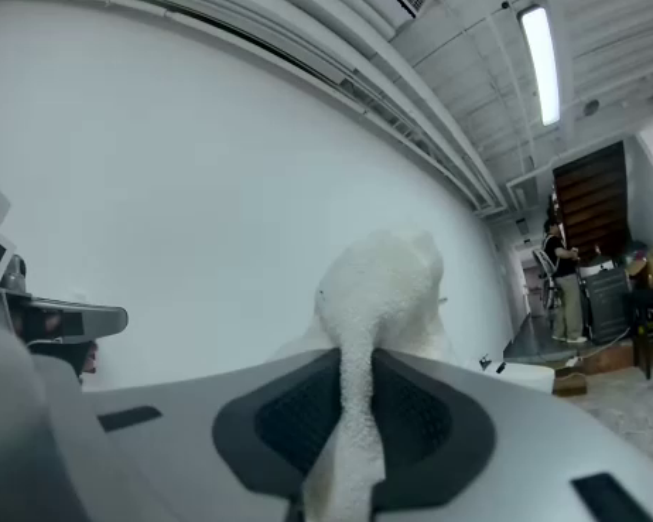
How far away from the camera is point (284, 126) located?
3.070 ft

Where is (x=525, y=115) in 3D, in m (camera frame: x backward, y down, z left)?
(-1.148, -1.294, -1.736)

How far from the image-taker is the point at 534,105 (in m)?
1.145

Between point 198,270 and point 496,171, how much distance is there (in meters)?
3.400

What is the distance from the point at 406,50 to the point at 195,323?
196.6 cm

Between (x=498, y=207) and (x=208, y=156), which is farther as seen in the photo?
(x=498, y=207)

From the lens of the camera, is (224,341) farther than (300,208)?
No

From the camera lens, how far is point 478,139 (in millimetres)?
1762

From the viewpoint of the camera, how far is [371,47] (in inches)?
34.98

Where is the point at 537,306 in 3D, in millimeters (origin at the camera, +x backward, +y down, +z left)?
(-3316, 1109, -4568)

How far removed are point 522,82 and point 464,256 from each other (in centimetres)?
178.7

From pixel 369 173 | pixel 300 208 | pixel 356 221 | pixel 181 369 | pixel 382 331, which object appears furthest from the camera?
pixel 369 173

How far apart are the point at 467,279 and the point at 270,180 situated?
1.991m

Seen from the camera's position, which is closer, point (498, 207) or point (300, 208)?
point (300, 208)

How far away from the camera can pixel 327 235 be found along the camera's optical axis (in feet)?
3.084

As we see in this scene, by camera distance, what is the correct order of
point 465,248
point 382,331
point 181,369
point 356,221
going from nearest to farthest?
point 382,331 → point 181,369 → point 356,221 → point 465,248

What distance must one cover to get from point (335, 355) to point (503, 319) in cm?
363.2

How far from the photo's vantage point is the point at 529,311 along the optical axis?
11.526ft

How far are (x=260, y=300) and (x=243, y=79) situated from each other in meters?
1.052

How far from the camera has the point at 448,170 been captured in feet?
6.276

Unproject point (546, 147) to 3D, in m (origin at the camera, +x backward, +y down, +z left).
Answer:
(-1.588, -1.383, -2.686)

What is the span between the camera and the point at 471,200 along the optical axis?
242.5 cm

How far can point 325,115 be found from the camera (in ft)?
3.766
